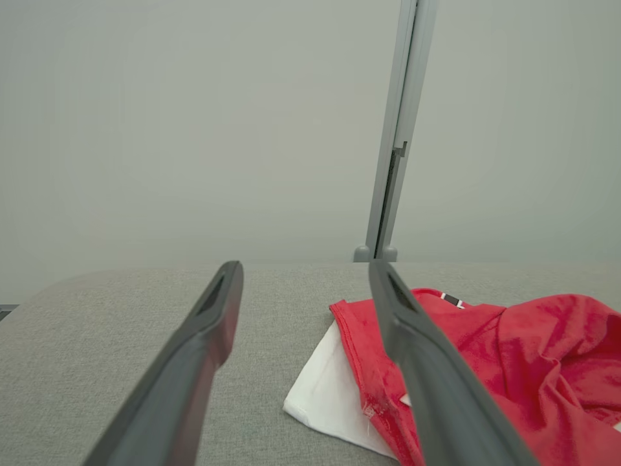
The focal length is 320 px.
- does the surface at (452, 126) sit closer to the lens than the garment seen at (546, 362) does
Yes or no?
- No.
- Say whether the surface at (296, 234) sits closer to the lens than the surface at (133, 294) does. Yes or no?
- No.
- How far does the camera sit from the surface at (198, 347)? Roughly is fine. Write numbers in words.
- Seven centimetres.
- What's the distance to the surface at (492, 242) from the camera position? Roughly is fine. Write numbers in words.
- Eighty-six centimetres.
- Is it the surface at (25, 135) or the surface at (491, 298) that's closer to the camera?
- The surface at (491, 298).
